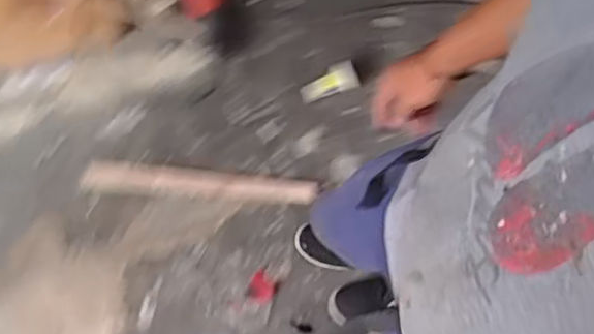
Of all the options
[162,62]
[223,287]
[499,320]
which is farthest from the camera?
[162,62]

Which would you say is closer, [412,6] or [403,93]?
[403,93]

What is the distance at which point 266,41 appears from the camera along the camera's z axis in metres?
1.560

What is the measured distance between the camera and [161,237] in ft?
4.661

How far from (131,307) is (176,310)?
97 mm

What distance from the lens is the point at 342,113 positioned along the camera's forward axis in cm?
151.7

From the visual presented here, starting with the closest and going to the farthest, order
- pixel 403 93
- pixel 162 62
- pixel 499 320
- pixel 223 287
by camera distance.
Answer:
1. pixel 499 320
2. pixel 403 93
3. pixel 223 287
4. pixel 162 62

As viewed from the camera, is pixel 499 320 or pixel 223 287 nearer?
pixel 499 320

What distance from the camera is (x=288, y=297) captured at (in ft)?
4.590

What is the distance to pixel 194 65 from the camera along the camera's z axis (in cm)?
156.8

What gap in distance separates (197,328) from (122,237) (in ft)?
0.846

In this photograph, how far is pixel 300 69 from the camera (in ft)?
5.060

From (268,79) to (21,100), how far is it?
575mm

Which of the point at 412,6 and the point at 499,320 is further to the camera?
the point at 412,6

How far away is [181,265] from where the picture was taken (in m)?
1.401

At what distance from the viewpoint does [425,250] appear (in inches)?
17.18

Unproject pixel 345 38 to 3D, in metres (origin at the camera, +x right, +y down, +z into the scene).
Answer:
(0.118, -0.312, 1.613)

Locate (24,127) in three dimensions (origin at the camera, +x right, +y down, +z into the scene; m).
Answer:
(-0.632, -0.091, 1.493)

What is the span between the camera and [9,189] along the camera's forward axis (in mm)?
1459

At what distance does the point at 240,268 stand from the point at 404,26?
0.719m

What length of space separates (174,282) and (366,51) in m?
0.719

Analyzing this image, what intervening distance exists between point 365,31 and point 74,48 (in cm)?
70.9

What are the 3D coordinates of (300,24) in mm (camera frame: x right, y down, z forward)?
(7, -344, 1593)
